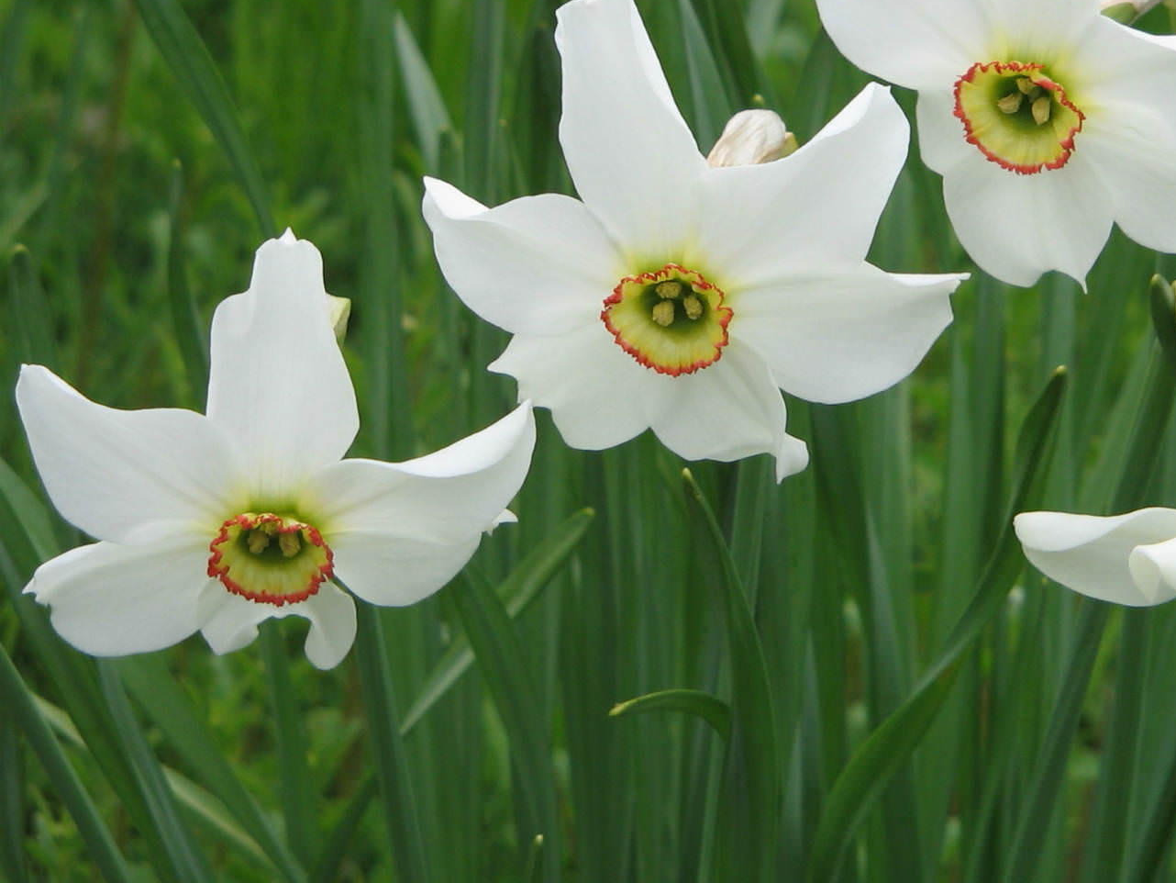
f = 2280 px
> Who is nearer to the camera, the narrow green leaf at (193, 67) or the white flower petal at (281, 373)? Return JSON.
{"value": "white flower petal"}
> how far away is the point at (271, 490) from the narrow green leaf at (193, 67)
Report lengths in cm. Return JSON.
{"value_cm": 8.7}
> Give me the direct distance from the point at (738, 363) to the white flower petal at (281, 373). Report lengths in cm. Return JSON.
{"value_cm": 5.4}
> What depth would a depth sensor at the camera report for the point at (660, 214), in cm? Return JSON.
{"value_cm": 27.0}
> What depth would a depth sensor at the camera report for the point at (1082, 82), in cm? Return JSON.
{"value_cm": 28.4}
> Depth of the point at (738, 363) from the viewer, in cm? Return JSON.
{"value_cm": 27.5}
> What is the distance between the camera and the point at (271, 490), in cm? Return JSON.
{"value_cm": 26.7}
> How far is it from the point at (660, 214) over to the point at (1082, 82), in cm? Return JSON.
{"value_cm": 5.7}
